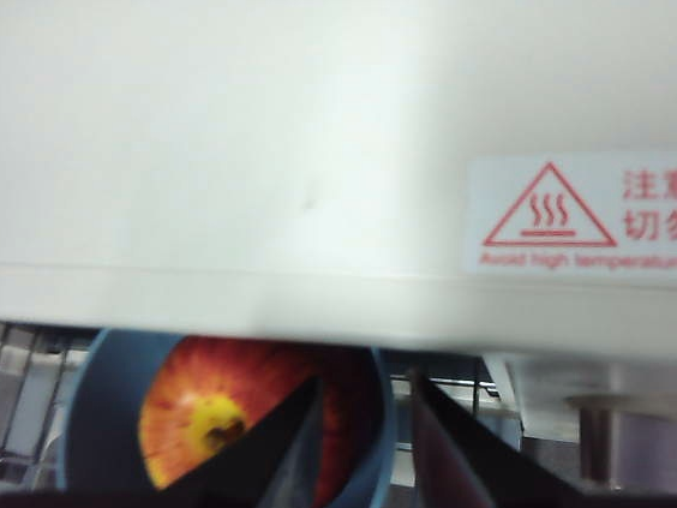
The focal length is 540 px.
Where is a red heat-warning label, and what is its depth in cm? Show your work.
Pixel: (609, 219)
Edge pixels: (604, 153), (604, 278)
Size in pixels = 278 - 153 = 125 px
Real size ≈ 2.0 cm
Distance from the camera = focal length × real size / size in pixels = 540 × 2.0 / 125 = 8.6 cm
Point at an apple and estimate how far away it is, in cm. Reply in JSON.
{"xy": [237, 417], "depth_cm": 14.8}
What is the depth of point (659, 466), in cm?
11.5
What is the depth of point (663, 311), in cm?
7.7
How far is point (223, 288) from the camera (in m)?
0.098
